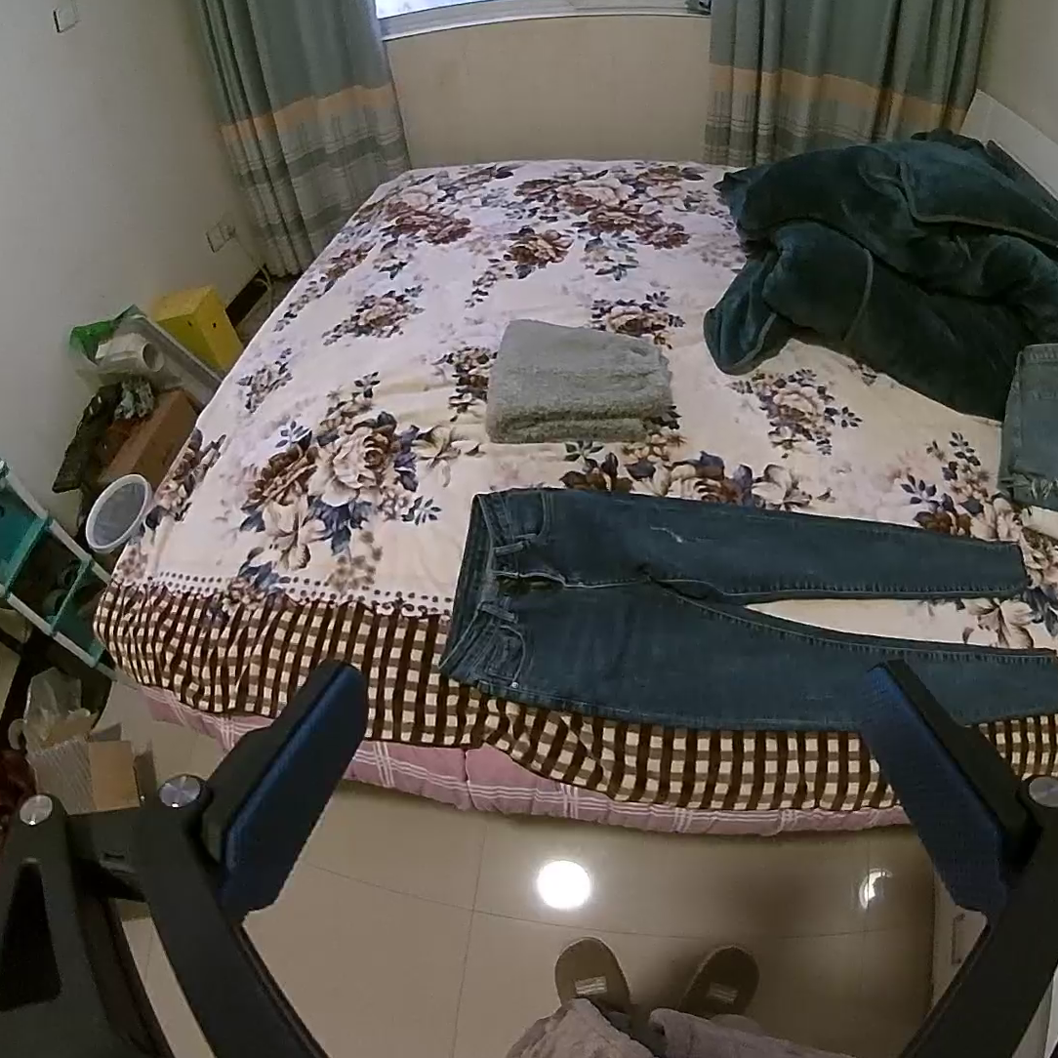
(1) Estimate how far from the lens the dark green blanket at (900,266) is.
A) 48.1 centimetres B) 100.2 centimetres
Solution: B) 100.2 centimetres
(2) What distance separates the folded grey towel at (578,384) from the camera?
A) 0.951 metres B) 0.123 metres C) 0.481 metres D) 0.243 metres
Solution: A) 0.951 metres
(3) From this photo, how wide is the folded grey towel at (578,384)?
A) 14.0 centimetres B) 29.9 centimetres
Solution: B) 29.9 centimetres
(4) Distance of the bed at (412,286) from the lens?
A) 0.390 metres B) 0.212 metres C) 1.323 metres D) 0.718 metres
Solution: C) 1.323 metres
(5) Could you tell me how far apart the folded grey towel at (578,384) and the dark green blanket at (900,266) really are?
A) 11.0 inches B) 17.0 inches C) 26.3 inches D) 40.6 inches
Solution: C) 26.3 inches
